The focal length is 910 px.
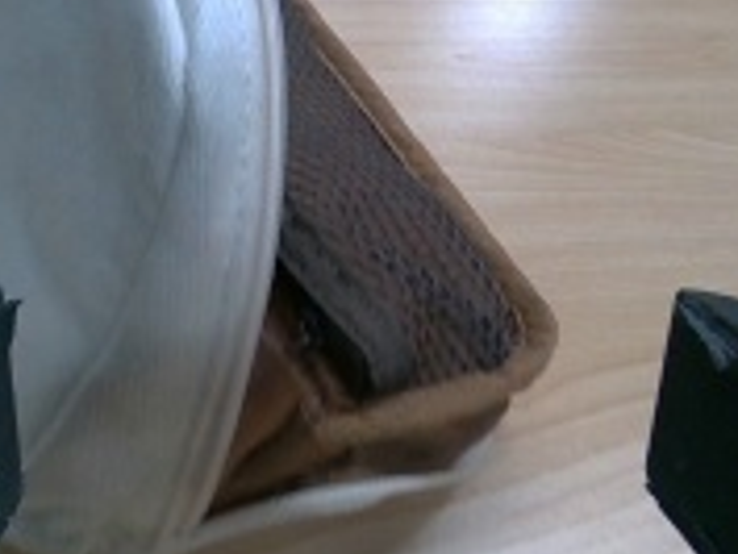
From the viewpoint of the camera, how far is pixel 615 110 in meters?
0.366

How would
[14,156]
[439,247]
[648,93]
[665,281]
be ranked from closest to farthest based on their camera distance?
[14,156] < [439,247] < [665,281] < [648,93]

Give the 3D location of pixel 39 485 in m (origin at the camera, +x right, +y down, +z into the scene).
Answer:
(-0.054, 0.034, 0.141)

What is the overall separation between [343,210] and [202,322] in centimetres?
7.0

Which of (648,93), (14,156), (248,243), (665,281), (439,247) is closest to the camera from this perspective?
(248,243)

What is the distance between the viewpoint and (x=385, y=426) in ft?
0.542

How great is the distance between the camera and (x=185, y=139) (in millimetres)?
116

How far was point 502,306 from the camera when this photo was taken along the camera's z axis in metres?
0.196

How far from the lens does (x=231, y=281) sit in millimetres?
122

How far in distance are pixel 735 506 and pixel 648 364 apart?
0.169 meters

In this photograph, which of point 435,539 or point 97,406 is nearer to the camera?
point 97,406

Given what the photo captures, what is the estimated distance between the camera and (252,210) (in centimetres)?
12.0

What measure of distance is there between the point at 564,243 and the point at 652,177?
0.063 metres

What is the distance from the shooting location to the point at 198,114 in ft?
0.380

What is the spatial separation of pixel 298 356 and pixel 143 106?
69 mm

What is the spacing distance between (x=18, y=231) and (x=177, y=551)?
65 millimetres

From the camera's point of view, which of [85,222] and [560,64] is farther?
[560,64]

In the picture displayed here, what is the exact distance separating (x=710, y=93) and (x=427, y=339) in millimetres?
269

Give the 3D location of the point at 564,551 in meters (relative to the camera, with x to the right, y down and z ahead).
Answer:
(0.044, 0.062, 0.203)

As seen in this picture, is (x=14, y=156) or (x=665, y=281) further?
(x=665, y=281)

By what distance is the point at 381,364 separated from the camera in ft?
0.550

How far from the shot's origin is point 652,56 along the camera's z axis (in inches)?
16.27

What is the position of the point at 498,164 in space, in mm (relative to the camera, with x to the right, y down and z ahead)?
(43, -38, 318)
